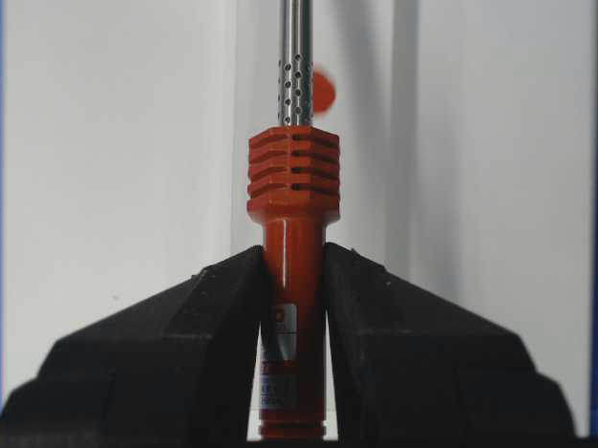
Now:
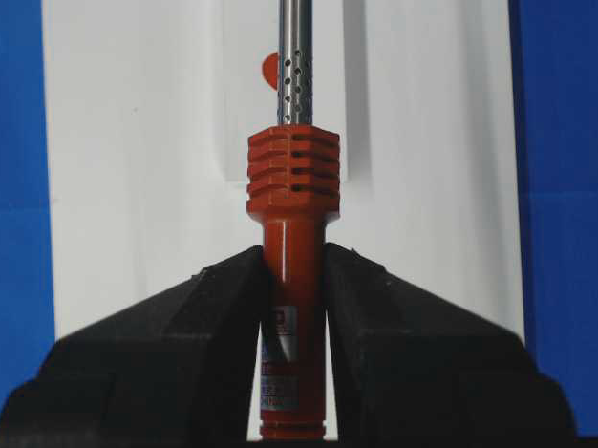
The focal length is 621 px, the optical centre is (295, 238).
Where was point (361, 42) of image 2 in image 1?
[401, 209]
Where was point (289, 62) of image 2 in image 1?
moved
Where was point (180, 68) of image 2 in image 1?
[167, 233]
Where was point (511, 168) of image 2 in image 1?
[586, 382]
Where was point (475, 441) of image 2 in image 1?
on the gripper
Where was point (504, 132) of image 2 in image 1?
[580, 334]
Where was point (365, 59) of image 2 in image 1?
[405, 232]
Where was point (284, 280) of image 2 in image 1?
moved
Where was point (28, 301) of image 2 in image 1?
out of view
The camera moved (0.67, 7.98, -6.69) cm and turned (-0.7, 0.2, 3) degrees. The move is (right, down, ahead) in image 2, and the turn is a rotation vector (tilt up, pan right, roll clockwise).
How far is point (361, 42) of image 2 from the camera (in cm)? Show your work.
In image 1: (401, 209)
Lens distortion: small
Without the rotation = (401, 209) rotated by (0.7, -0.2, -3) degrees = (397, 196)
Shift in y = 196 - 42 = 154 px
Pixels from centre = 196 - 238 = -42 px
Depth = (focal length × move down - pixels from centre × move ahead) / shift = (621 × 7.98 - (-42) × (-6.69)) / 154 = (4955.58 - 280.98) / 154 = 4674.6 / 154 = 30.4 cm
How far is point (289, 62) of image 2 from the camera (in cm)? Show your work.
In image 1: it moved, so can't triangulate
Estimated depth ≈ 15.8 cm
